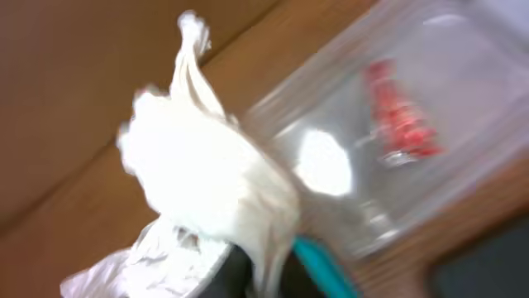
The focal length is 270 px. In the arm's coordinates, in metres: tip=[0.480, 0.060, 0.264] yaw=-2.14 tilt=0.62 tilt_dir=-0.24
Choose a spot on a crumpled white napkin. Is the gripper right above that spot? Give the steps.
Crumpled white napkin: at (207, 179)
Spot straight below the gripper: (308, 205)
Error right in the image ≈ -0.012 m
Error up in the image ≈ 0.023 m
Image right, in the arm's axes = (cos(yaw), sin(yaw)) = (cos(-2.14), sin(-2.14)) = (-0.539, -0.842)
Image up, in the arm's axes = (-sin(yaw), cos(yaw)) = (0.842, -0.539)
Move = error right × image right + error up × image up = -0.012 × (-0.539, -0.842) + 0.023 × (0.842, -0.539) = (0.026, -0.002) m
New position = tip + move = (0.480, 0.060) + (0.026, -0.002) = (0.506, 0.058) m
Length of the move = √(0.026² + (-0.002)²) = 0.026 m
Lined up (within 0.02 m)? 0.026 ≥ 0.02, so no
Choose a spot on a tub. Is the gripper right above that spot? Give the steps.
Tub: at (463, 108)
Spot straight below the gripper: (308, 205)
Error right in the image ≈ 0.192 m
Error up in the image ≈ 0.121 m
Image right, in the arm's axes = (cos(yaw), sin(yaw)) = (cos(-2.14), sin(-2.14)) = (-0.539, -0.842)
Image up, in the arm's axes = (-sin(yaw), cos(yaw)) = (0.842, -0.539)
Move = error right × image right + error up × image up = 0.192 × (-0.539, -0.842) + 0.121 × (0.842, -0.539) = (-0.002, -0.227) m
New position = tip + move = (0.480, 0.060) + (-0.002, -0.227) = (0.478, -0.167) m
Length of the move = √((-0.002)² + (-0.227)²) = 0.227 m
Lined up (within 0.02 m)? 0.227 ≥ 0.02, so no
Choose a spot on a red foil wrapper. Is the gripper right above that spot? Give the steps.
Red foil wrapper: at (400, 124)
Spot straight below the gripper: (308, 205)
Error right in the image ≈ 0.120 m
Error up in the image ≈ 0.104 m
Image right, in the arm's axes = (cos(yaw), sin(yaw)) = (cos(-2.14), sin(-2.14)) = (-0.539, -0.842)
Image up, in the arm's axes = (-sin(yaw), cos(yaw)) = (0.842, -0.539)
Move = error right × image right + error up × image up = 0.120 × (-0.539, -0.842) + 0.104 × (0.842, -0.539) = (0.023, -0.157) m
New position = tip + move = (0.480, 0.060) + (0.023, -0.157) = (0.503, -0.097) m
Length of the move = √(0.023² + (-0.157)²) = 0.159 m
Lined up (within 0.02 m)? 0.159 ≥ 0.02, so no
